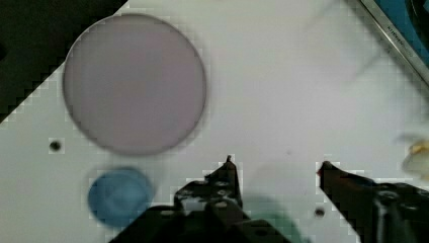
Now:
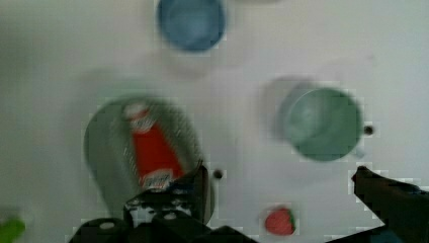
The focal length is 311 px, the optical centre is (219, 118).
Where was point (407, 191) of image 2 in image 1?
on the gripper
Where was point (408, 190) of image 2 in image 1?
on the gripper
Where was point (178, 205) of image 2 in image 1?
on the gripper
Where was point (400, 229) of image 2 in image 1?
on the gripper
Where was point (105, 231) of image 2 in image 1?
on the gripper
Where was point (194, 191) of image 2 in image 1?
on the gripper
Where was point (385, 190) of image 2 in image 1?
on the gripper
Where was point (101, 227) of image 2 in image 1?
on the gripper
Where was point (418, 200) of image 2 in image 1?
on the gripper
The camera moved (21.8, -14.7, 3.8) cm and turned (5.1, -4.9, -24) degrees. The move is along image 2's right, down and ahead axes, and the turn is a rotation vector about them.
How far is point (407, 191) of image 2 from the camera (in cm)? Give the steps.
Match in image 1: it moves with the camera, so can't triangulate
Estimated depth ≈ 12.9 cm
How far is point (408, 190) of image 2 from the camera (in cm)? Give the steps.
Match in image 1: it moves with the camera, so can't triangulate
Estimated depth ≈ 12.9 cm
